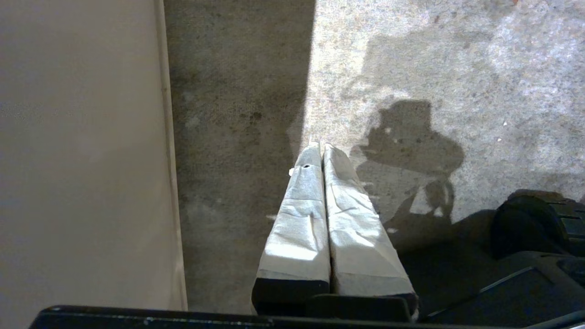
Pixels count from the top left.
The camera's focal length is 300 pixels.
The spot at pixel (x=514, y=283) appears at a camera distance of 27.7 centimetres.
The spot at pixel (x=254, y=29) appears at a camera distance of 39.1 centimetres.
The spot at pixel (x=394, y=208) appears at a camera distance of 48.2 centimetres.
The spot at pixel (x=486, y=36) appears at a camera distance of 37.4 centimetres.
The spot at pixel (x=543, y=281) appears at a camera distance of 26.2 centimetres.
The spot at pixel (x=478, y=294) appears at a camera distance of 29.3 centimetres.
